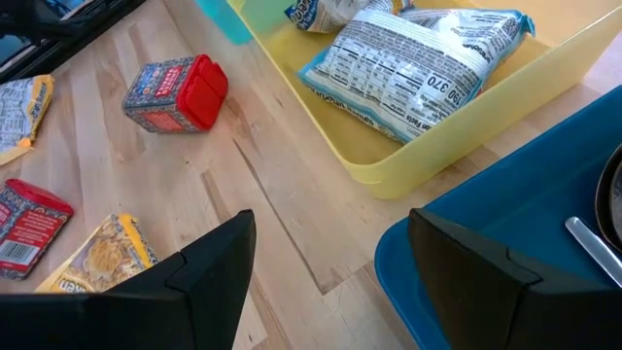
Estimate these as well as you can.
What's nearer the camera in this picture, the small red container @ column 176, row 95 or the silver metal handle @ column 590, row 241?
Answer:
The silver metal handle
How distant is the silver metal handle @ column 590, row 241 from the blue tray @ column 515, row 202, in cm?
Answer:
4 centimeters
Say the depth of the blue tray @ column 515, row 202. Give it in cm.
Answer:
18 centimeters
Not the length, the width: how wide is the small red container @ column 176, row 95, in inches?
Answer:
4 inches
